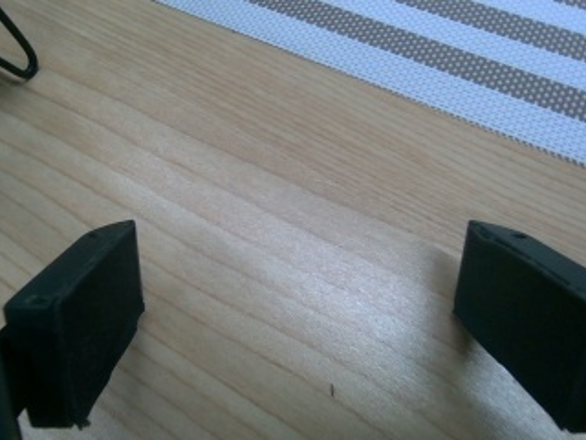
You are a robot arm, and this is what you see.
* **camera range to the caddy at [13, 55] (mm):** 138
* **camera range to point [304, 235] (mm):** 112
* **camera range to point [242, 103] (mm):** 129
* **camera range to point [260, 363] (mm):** 100
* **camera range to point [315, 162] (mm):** 120
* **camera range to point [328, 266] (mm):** 109
